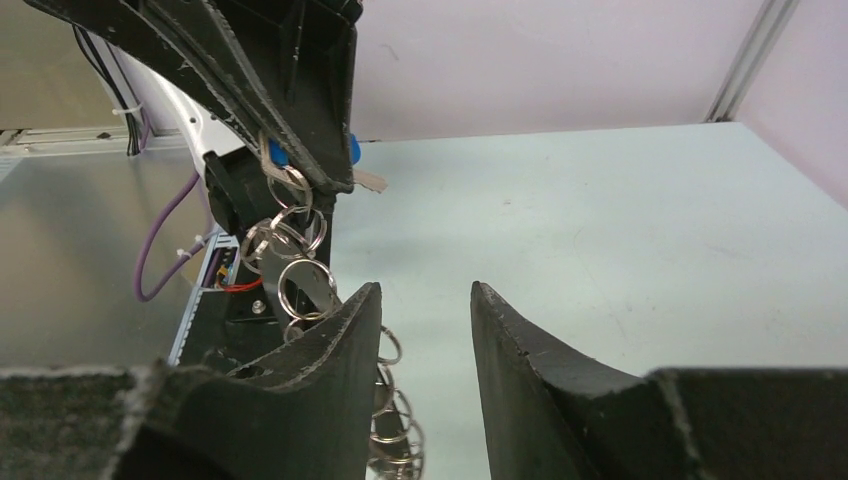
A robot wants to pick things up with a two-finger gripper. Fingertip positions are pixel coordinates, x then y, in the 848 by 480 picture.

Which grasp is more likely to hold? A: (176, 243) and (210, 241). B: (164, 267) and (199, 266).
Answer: B

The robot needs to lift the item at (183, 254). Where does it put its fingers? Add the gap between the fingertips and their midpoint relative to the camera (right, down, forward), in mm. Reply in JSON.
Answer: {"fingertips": [[134, 263], [179, 278]], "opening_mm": 60, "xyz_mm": [-281, 30, 442]}

